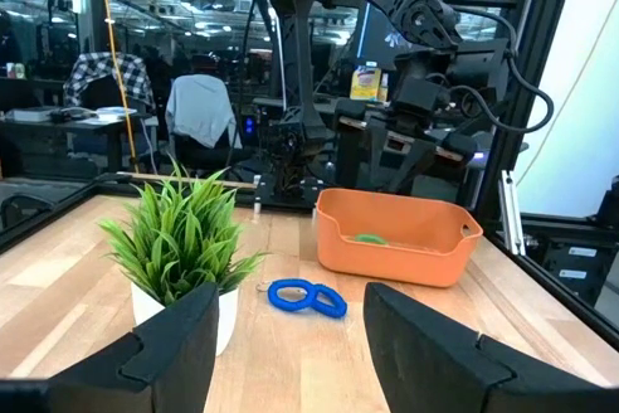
Cropping slivers off the image's upper edge, which object is lost sooner, the potted plant or the dark blue spring keychain? The potted plant
To get rid of the potted plant with a single half-width crop, which side should I cut away, left or right? Left
Would the potted plant lead if the potted plant and the dark blue spring keychain got reeled in toward the camera together? Yes
In a Cartesian frame with y pointing up over the image, would subtracting the y of the dark blue spring keychain from the y of the potted plant give a negative or positive number? Positive
Does the dark blue spring keychain fail to be nearer the lens than the potted plant? Yes
From which side of the photo should a sideways-moving cover start so that the potted plant stays visible longer than the dark blue spring keychain, right or left? Right
